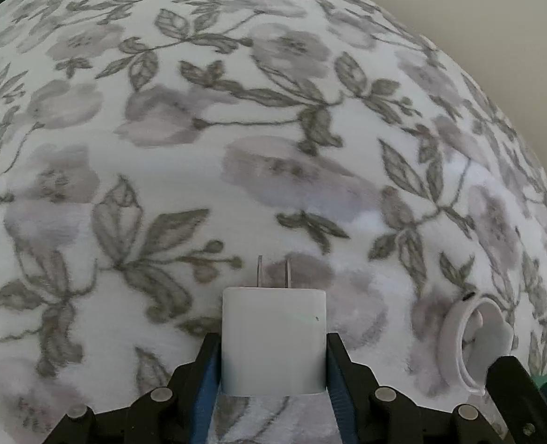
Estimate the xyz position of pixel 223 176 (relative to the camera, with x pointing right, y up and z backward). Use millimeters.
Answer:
(-25, 23, -140)

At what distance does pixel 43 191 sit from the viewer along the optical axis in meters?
0.122

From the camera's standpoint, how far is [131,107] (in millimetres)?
151

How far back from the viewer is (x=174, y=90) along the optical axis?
0.160 meters

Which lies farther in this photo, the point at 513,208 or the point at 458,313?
the point at 513,208

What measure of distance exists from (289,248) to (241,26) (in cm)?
18.6

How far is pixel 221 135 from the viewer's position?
6.09 inches

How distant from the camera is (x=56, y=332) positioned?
10.2 cm

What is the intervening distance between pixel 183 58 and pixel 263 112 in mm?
75

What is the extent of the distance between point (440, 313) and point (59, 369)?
0.700ft

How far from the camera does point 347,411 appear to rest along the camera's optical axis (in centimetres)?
7.1

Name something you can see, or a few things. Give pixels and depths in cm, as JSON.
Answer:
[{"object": "flowered bed", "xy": [178, 143], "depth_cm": 14.7}, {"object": "white charger", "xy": [273, 339], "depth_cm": 10.1}]

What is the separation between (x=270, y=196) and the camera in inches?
5.64

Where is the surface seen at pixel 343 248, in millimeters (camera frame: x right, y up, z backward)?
(36, -13, -146)

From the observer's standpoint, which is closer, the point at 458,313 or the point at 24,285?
the point at 24,285

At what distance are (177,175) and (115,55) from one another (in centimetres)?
12.8

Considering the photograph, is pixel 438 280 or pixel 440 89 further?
pixel 440 89

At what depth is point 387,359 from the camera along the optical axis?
0.433 feet
